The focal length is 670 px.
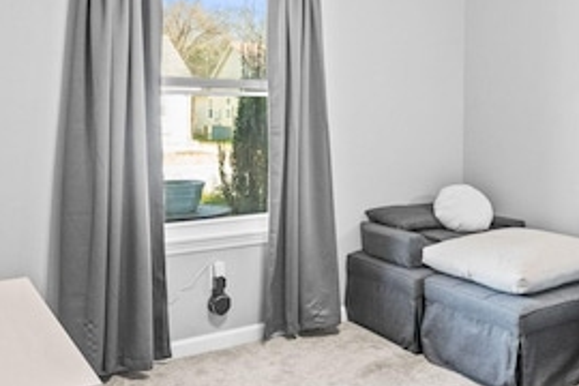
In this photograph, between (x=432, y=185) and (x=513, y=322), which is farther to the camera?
(x=432, y=185)

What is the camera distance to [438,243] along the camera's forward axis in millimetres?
3508

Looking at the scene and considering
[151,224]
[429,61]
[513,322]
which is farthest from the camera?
[429,61]

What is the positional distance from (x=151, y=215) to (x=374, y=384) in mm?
1299

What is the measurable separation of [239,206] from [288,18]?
1.07 meters

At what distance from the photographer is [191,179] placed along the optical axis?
12.0 feet

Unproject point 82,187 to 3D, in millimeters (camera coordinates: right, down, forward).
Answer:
(-883, -41, 3167)

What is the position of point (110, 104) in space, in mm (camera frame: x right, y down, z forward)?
(-777, -410, 3143)

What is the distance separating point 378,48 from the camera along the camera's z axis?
3.93 meters

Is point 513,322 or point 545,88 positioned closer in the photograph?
point 513,322

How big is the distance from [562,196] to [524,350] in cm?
118

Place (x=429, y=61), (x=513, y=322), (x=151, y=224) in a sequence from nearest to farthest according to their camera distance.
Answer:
(x=513, y=322) < (x=151, y=224) < (x=429, y=61)

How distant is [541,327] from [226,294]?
1.62 meters

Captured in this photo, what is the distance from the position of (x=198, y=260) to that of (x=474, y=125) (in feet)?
6.25

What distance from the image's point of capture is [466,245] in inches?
132

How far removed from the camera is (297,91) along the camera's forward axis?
3564 mm

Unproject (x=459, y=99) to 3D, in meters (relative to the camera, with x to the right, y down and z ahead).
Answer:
(1.13, -0.61, 4.27)

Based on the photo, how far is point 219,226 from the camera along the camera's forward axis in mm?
3688

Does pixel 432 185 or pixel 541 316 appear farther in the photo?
pixel 432 185

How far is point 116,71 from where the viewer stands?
3162 millimetres

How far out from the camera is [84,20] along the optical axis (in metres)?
3.11

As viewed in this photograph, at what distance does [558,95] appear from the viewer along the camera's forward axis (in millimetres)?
3572

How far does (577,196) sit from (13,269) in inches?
109
